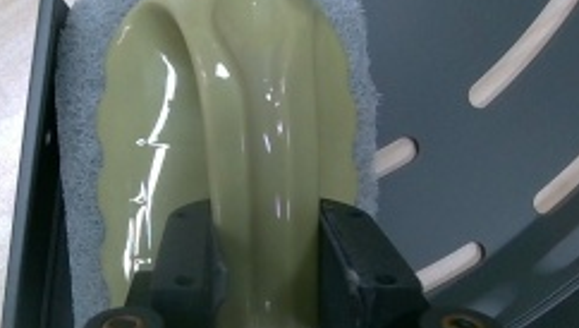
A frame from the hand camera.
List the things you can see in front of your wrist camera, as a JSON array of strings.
["scrubber with a glossy green handle and a grey pad", "dark grey slotted surface", "black gripper fingers"]
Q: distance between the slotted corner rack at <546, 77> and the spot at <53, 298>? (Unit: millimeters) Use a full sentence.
Measured point to point, the slotted corner rack at <546, 77> and the spot at <53, 298> are 163 millimetres apart.
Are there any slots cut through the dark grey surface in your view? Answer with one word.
Yes
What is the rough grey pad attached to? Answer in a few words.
The underside of the green handle
